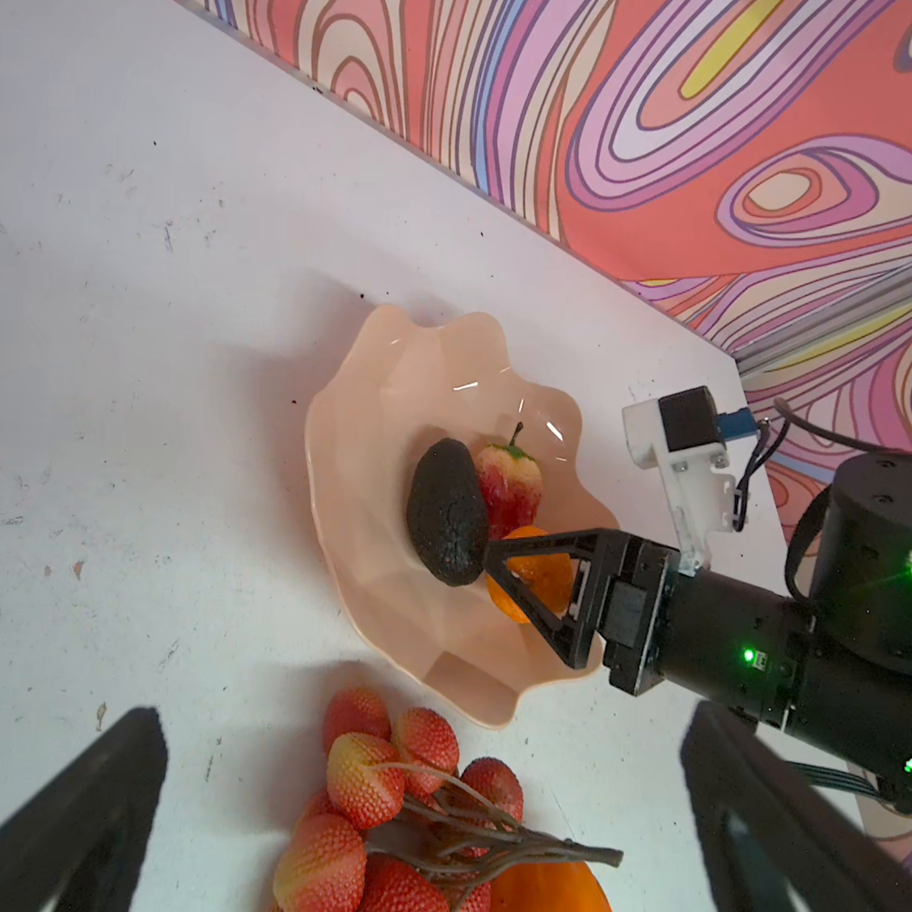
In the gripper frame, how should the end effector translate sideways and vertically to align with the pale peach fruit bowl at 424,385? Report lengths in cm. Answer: Right 1.1 cm, then down 6.1 cm.
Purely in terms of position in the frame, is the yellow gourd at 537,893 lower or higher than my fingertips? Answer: Lower.
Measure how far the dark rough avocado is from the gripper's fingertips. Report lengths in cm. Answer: 24.9 cm.
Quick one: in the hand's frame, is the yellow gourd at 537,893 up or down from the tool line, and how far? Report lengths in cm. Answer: Down 24.1 cm.
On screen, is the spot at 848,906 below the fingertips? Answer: Yes.
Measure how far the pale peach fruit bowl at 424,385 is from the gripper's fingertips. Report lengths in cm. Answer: 31.3 cm.
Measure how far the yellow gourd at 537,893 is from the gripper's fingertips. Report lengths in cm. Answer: 26.6 cm.
